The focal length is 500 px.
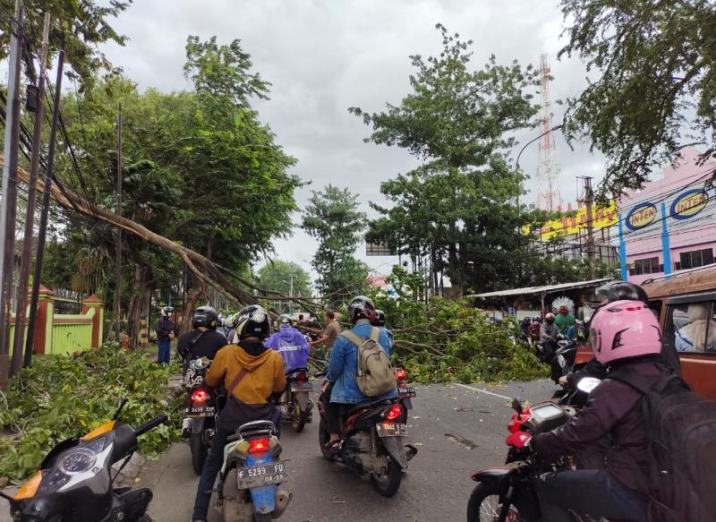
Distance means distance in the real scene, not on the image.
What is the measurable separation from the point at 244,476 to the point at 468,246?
87.8 ft

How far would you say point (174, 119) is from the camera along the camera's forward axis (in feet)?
59.8

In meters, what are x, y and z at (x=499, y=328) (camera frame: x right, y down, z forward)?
(3.72, 1.76, 13.06)

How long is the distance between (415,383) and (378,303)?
2.55 m

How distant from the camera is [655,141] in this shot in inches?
355

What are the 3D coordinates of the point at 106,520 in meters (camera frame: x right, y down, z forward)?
(-1.13, 1.17, 2.25)

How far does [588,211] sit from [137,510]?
81.4ft

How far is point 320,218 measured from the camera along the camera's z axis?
135 feet

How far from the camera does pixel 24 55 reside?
8.57m

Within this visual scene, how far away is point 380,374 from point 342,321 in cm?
814

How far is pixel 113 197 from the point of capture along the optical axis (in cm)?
1638

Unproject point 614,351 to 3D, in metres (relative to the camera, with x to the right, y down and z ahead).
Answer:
(1.06, 0.37, 2.06)

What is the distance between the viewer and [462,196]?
2695cm

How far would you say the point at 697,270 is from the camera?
5031mm

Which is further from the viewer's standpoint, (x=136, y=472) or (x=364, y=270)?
(x=364, y=270)

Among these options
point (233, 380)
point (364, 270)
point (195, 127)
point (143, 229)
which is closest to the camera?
point (233, 380)

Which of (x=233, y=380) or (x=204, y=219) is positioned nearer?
(x=233, y=380)

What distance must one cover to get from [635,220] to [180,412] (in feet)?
96.2

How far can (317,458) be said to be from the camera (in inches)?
214

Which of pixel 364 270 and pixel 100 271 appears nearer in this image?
pixel 100 271

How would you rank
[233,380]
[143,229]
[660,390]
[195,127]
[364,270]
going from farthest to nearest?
1. [364,270]
2. [195,127]
3. [143,229]
4. [233,380]
5. [660,390]

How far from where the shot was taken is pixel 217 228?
1973 centimetres

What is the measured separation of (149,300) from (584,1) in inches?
858
